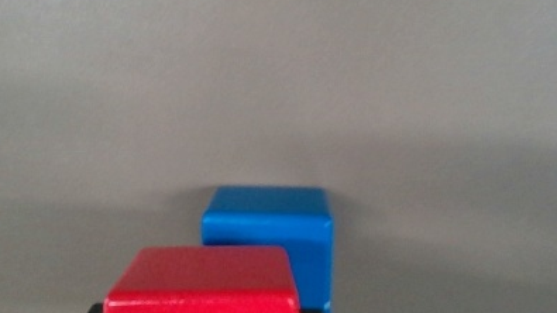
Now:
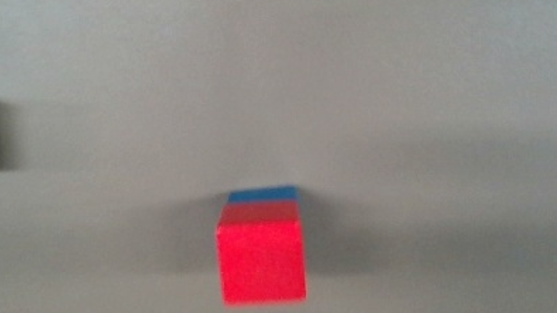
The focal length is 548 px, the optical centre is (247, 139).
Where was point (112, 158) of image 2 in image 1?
[37, 111]
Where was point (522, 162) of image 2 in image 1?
out of view
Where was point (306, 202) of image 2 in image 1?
[340, 219]
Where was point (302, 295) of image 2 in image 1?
out of view
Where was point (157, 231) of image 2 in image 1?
[96, 236]
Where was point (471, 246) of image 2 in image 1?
out of view
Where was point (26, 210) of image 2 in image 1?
out of view
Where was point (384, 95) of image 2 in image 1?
[493, 59]
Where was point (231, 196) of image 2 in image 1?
[220, 195]
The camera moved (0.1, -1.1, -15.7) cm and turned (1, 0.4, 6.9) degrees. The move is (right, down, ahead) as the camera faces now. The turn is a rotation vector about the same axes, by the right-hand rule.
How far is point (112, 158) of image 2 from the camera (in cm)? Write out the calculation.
Same point in image 1: (37, 111)
Lens distortion: small
Corrected for the turn = (37, 111) rotated by (-1, -0.4, -6.9) degrees = (31, 146)
Shift in x = 31 - 112 = -81 px
Pixels from centre = 31 - 247 = -216 px
Depth = (focal length * move right - pixels from centre * move ahead) / shift = (548 * 0.1 - (-216) * (-15.7)) / (-81) = (54.8 - 3391.2) / (-81) = -3336.4 / (-81) = 41.2 cm
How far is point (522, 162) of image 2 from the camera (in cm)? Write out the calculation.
Same point in image 1: out of view, so can't triangulate
Estimated depth ~ 39.3 cm
